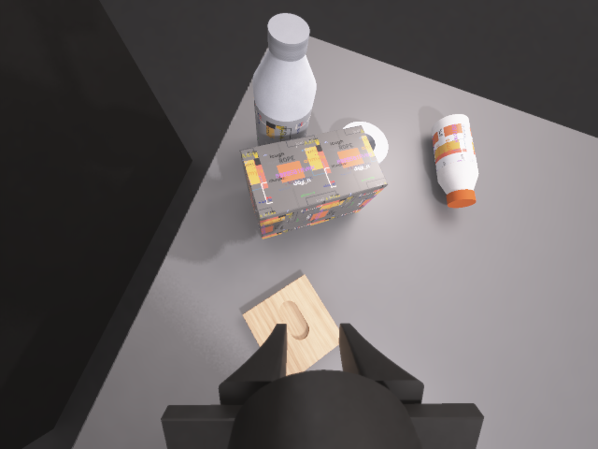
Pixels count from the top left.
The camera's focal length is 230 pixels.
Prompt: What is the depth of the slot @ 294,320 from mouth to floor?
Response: 0.2 inches.

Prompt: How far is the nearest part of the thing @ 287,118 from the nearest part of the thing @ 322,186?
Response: 0.5 inches.

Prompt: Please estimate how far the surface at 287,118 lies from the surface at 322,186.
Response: 2.8 inches.

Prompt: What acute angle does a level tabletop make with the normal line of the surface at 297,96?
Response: 28°.

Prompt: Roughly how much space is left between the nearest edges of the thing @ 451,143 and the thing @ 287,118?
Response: 7.1 inches.

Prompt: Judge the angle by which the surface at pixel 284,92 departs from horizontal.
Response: 62°.

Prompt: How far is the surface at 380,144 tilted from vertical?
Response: 90°.

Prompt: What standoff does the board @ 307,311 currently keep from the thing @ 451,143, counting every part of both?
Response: 8.0 inches.

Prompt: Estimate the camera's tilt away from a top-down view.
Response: 18°.

